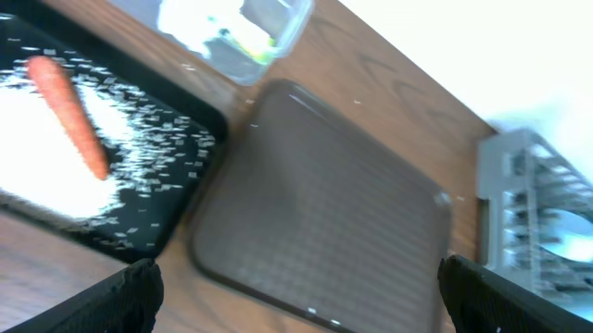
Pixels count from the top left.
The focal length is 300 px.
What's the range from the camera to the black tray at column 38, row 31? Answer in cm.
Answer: 31.6 centimeters
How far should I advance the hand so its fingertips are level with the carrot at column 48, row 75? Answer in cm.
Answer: 22.3 centimeters
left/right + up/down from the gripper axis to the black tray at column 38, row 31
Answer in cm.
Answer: Left by 27.6 centimeters, up by 6.2 centimeters
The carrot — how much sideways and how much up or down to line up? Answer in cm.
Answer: Left by 23.9 centimeters, up by 2.6 centimeters
